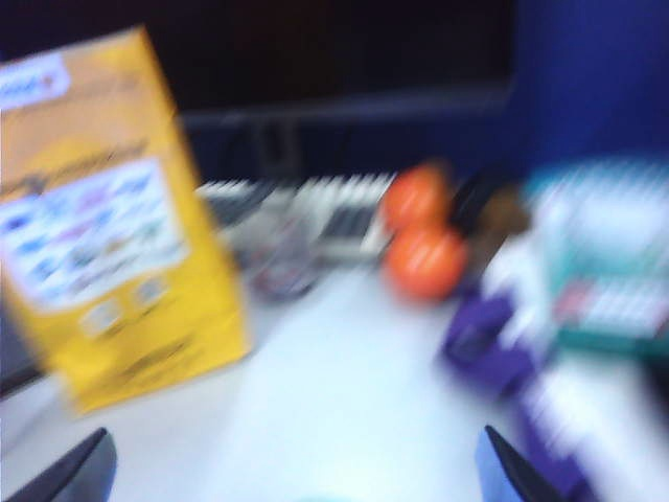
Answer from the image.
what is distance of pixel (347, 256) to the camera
554 mm
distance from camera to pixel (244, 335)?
437 mm
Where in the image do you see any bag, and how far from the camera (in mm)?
(105, 220), 346 mm
